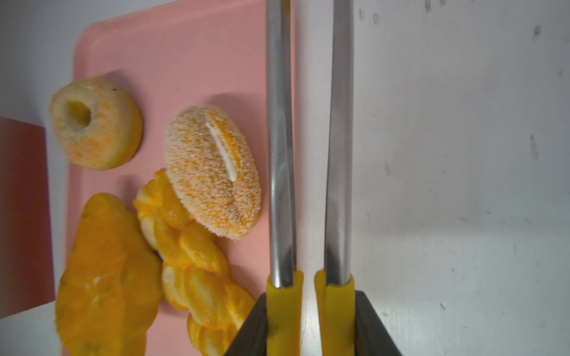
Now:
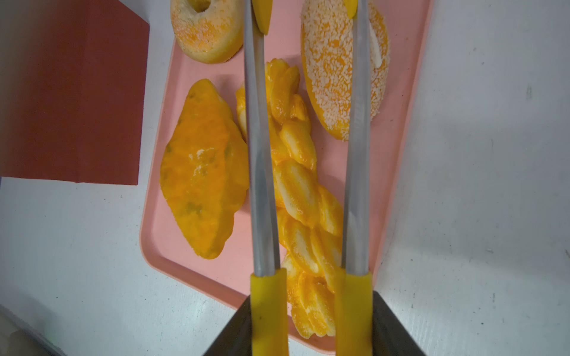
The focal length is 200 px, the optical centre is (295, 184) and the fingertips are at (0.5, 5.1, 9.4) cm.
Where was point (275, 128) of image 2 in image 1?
[172, 237]
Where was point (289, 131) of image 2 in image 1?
[184, 242]
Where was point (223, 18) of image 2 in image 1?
[106, 133]
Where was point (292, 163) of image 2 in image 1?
[194, 271]
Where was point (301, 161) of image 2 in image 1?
[203, 266]
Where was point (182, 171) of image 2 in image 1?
[79, 305]
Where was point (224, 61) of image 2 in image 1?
[124, 163]
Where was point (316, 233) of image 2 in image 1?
[228, 335]
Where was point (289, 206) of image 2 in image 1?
[195, 317]
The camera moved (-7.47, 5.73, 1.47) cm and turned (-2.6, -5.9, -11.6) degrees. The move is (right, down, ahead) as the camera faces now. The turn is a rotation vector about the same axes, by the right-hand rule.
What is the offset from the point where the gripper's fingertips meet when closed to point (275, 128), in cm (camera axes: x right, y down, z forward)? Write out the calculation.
Match in image 1: (172, 237)
Lens distortion: small
Without the rotation = (172, 237) rotated by (2.6, 5.9, 11.6) degrees = (193, 203)
Shift in x = 193 − 275 = -82 px
Pixels from centre = 193 − 295 = -102 px
Depth = (focal length × move right − pixels from centre × move ahead) / shift = (200 × (-7.47) − (-102) × 1.47) / (-82) = (-1494 − (-149.94)) / (-82) = -1344.06 / (-82) = 16.4 cm
Right of the camera ≈ -1.7 cm
Down from the camera ≈ -4.2 cm
Offset = (right, down, depth) − fingertips = (-1.7, -4.2, 16.4) − (0.5, 5.1, 9.4) = (-2.2, -9.3, 7.0) cm
If I closed now, would that point be between the fingertips? no
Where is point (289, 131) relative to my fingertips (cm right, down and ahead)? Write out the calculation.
Match in image 1: (184, 242)
Lens distortion: small
Without the rotation = (184, 242) rotated by (2.6, 5.9, 11.6) degrees = (203, 210)
Shift in x = 203 − 289 = -86 px
Pixels from centre = 203 − 295 = -92 px
Depth = (focal length × move right − pixels from centre × move ahead) / shift = (200 × (-7.47) − (-92) × 1.47) / (-86) = (-1494 − (-135.24)) / (-86) = -1358.76 / (-86) = 15.8 cm
Right of the camera ≈ -0.4 cm
Down from the camera ≈ -3.9 cm
Offset = (right, down, depth) − fingertips = (-0.4, -3.9, 15.8) − (0.5, 5.1, 9.4) = (-0.9, -9.0, 6.4) cm
If I closed now, would that point be between the fingertips? no
